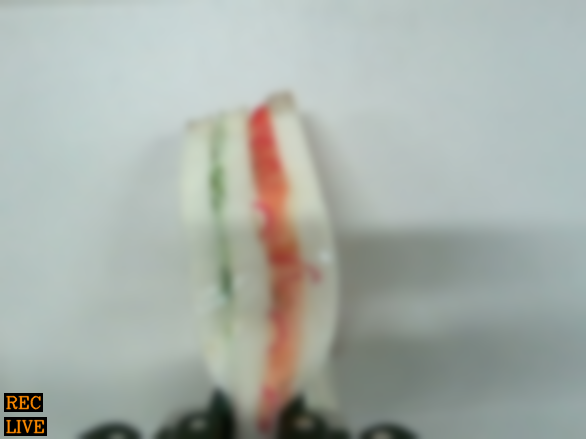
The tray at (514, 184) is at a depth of 230 millimetres.
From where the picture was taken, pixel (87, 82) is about 223 millimetres away.
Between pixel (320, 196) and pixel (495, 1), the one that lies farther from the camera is pixel (495, 1).
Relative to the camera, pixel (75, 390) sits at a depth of 243 millimetres.
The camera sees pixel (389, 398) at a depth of 244 millimetres.
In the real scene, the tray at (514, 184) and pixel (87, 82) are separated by 212 millimetres, point to point.
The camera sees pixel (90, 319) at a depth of 238 millimetres.
